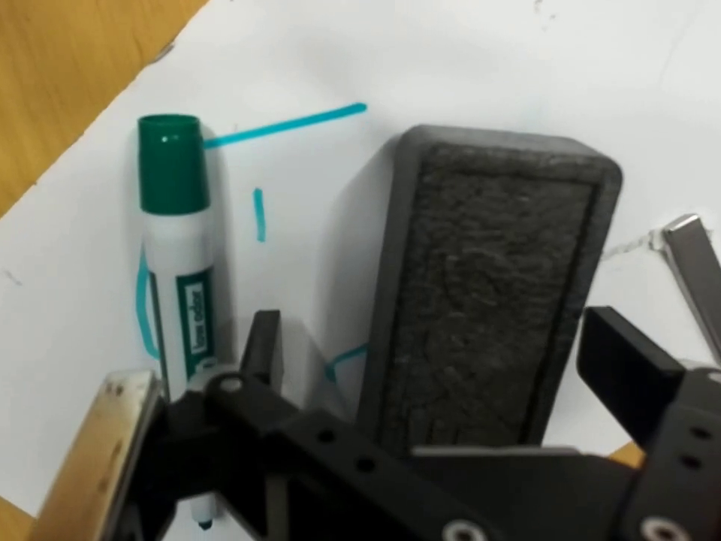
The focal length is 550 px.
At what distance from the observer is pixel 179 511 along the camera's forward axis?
19.7 centimetres

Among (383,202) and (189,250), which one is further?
(383,202)

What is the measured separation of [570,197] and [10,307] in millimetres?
165

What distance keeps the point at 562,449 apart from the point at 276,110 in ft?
0.36

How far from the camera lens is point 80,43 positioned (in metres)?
0.14

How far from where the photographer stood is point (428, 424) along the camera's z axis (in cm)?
15.2

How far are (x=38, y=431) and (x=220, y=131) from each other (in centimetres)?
12.3

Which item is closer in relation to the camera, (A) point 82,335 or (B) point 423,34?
(B) point 423,34

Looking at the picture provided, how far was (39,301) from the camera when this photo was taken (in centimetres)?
16.7

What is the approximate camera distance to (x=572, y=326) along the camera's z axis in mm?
144

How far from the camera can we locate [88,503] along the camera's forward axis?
7.9 cm

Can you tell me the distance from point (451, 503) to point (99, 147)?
133 millimetres

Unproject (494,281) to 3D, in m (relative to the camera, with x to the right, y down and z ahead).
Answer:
(0.033, 0.003, 0.138)

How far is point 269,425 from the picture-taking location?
0.10 metres

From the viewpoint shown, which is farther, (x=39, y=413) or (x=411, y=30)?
(x=39, y=413)

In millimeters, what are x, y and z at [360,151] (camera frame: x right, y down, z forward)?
(0, -34, 157)

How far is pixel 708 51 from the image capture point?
0.15m
